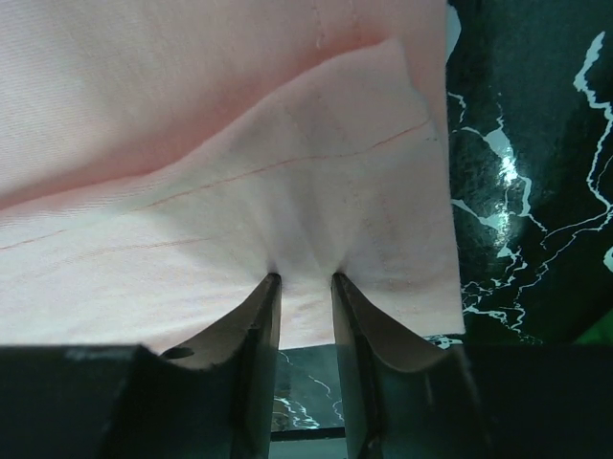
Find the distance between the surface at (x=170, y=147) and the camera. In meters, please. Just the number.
0.098
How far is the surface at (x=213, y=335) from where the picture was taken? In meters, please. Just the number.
0.087
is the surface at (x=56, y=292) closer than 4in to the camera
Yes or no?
no
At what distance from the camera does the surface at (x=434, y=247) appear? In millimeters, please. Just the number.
125
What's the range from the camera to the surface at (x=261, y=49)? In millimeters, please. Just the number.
79
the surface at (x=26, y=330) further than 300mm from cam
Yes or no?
no
